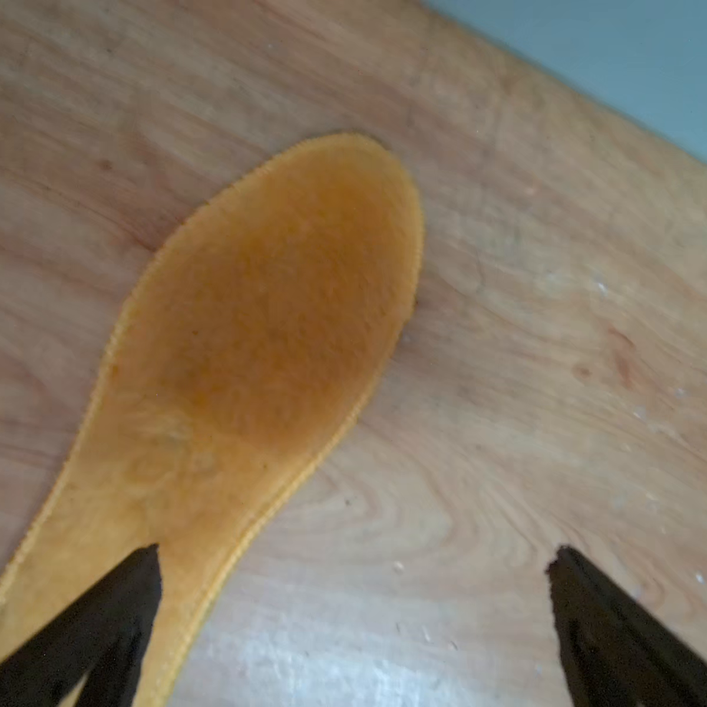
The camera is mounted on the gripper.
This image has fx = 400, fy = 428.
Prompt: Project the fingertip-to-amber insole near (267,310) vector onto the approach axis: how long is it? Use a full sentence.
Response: Along the tool axis, the amber insole near (267,310) sits beyond the tool tip by 64 mm.

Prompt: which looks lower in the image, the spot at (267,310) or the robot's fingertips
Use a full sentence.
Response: The robot's fingertips are lower in the image.

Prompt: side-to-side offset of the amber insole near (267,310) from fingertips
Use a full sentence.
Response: The lateral shift required before the jaws line up with the amber insole near (267,310) is 28 mm left.

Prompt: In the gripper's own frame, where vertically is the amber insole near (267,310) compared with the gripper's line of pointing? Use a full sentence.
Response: According to the wrist camera, the amber insole near (267,310) sits relative to the claw's center line at 36 mm up.

